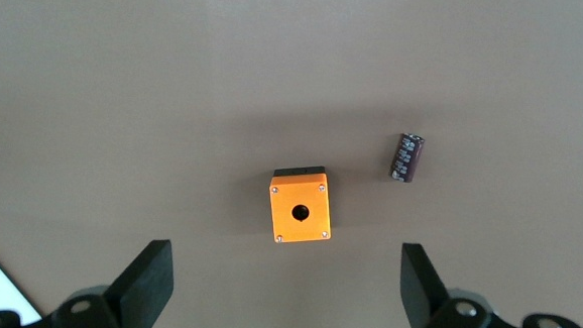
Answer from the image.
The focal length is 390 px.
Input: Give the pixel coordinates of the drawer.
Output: Can't see any drawer
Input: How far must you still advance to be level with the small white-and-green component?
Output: Not in the image
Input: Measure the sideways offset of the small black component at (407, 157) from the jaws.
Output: Right 13.6cm
